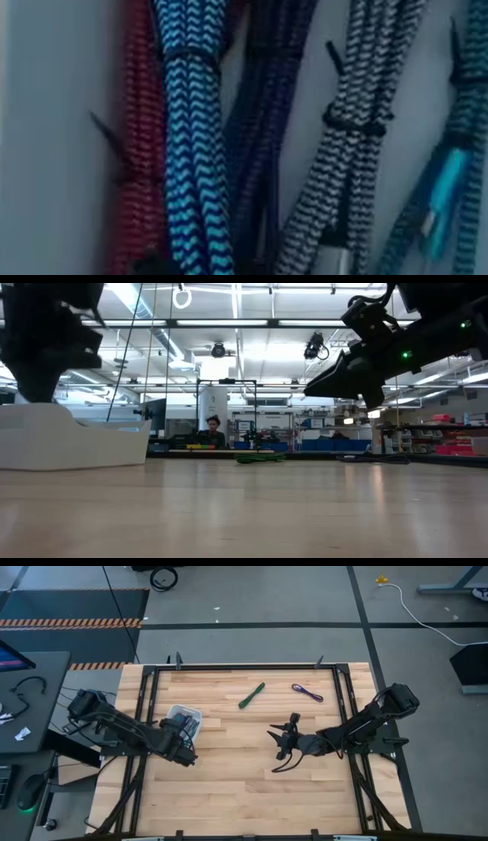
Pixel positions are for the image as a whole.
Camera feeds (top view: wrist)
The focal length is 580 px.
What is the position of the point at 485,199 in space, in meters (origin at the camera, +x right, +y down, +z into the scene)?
(0.070, 0.019, 0.181)

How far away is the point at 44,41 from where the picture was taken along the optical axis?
14.1 centimetres

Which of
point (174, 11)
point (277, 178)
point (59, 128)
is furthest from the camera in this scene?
point (277, 178)

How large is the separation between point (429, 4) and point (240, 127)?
0.227 ft

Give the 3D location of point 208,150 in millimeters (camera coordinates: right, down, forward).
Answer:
(-7, 2, 109)

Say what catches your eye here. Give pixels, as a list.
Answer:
- light blue cable [192,128]

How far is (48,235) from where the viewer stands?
0.149 metres

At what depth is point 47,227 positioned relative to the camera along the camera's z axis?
0.484ft

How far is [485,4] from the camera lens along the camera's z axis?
177mm

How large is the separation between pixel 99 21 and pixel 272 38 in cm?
5.1

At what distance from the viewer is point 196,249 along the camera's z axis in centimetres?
9.8

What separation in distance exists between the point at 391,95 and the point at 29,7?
0.333 ft

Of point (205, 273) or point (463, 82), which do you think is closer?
point (205, 273)

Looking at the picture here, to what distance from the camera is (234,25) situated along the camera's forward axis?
18.4 centimetres

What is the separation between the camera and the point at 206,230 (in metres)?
0.099

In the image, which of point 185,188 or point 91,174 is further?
point 91,174

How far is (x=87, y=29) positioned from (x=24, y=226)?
0.059 metres

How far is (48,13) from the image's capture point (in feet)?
0.467
